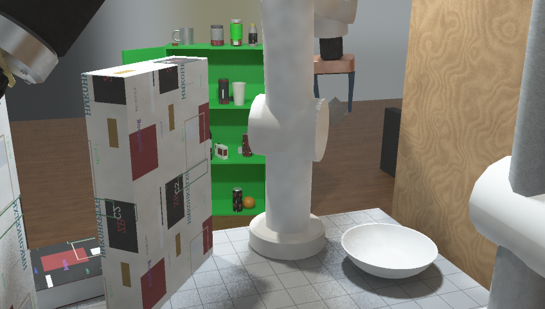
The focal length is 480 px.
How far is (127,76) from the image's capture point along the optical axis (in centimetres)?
50.4

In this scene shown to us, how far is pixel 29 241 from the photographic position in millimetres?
2344

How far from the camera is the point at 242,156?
8.698 feet

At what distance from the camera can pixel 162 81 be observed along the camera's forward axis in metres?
0.568

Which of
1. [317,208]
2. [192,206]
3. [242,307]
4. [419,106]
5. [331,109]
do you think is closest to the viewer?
[242,307]

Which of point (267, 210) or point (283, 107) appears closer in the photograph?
point (283, 107)

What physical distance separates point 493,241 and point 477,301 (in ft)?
0.608

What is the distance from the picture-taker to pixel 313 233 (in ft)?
2.470

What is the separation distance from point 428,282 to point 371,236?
12.0cm

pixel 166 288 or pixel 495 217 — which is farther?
pixel 166 288

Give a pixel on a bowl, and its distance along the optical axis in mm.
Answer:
(389, 250), 764 mm

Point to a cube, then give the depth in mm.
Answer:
[337,111], 1053 mm

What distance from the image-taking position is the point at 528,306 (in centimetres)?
47.0

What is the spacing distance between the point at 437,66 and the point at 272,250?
401 mm

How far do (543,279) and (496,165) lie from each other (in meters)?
0.119

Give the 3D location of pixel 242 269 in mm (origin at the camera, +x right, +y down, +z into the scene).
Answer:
(-44, 170, 716)

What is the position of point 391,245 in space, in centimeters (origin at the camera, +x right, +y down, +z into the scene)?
(19.0, 14.5, 76.8)

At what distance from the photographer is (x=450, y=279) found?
698mm

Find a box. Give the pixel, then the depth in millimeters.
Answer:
(150,176), 566 millimeters

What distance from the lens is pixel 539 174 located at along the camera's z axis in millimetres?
435
